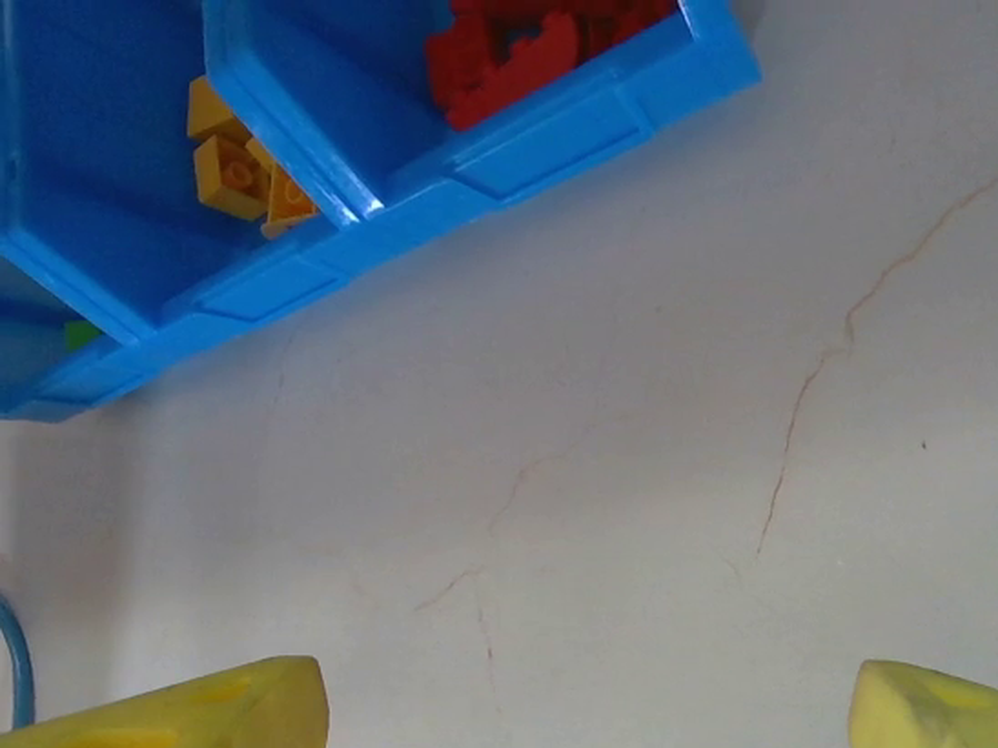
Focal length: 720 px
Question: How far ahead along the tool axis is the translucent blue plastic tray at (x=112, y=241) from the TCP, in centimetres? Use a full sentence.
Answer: The translucent blue plastic tray lies ahead of the gripper tips, along the gripper axis, by 27.2 cm.

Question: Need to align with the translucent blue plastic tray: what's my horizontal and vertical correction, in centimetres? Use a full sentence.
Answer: In the plane perpendicular to the gripper's axis, the tool must move to align with the translucent blue plastic tray by 22.6 cm to the left and 0.4 cm up.

